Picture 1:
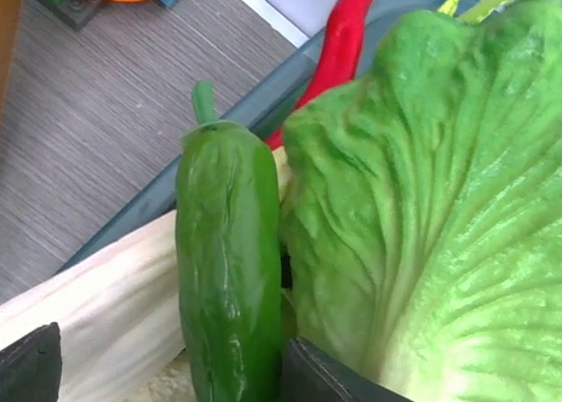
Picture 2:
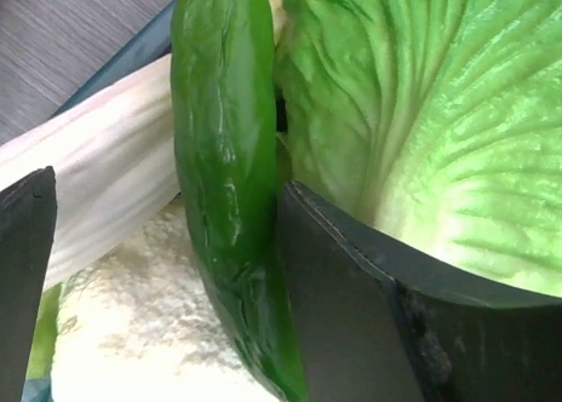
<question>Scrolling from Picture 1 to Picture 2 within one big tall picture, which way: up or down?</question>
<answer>Down.</answer>
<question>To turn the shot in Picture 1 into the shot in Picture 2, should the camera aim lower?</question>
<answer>Yes.</answer>
